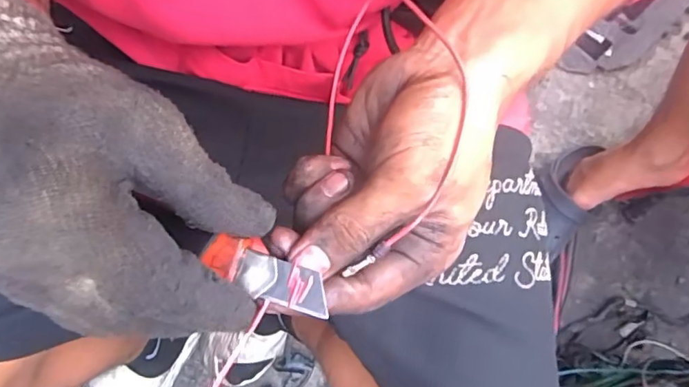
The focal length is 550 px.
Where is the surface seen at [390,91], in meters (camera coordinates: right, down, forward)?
(0.019, -0.046, 0.258)

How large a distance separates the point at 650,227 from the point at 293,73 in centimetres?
79.3

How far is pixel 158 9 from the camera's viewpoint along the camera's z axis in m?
0.336

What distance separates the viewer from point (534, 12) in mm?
264

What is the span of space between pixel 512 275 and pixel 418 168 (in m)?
0.210

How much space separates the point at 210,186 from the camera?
21.4cm

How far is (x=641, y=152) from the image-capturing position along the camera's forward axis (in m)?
0.818

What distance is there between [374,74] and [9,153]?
0.518 feet

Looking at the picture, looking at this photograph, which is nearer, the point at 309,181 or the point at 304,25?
the point at 309,181

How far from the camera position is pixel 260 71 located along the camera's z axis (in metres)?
0.403

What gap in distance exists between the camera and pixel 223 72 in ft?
1.308

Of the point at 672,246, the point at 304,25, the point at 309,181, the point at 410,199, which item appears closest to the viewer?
the point at 410,199

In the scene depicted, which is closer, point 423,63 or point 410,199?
point 410,199

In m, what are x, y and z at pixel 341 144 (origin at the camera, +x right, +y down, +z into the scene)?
(-0.003, -0.024, 0.274)

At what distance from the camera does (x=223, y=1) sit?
0.341m

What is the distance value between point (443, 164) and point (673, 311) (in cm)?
90.6

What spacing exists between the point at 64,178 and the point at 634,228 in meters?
0.979

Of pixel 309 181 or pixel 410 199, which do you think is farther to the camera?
pixel 309 181

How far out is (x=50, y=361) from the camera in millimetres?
428

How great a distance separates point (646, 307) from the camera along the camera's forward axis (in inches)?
36.87

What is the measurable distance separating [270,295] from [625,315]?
34.41 inches

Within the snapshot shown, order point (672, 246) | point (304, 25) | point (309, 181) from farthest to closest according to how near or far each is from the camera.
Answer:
point (672, 246)
point (304, 25)
point (309, 181)

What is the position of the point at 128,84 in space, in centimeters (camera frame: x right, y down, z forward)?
(-8.5, -4.2, 20.9)
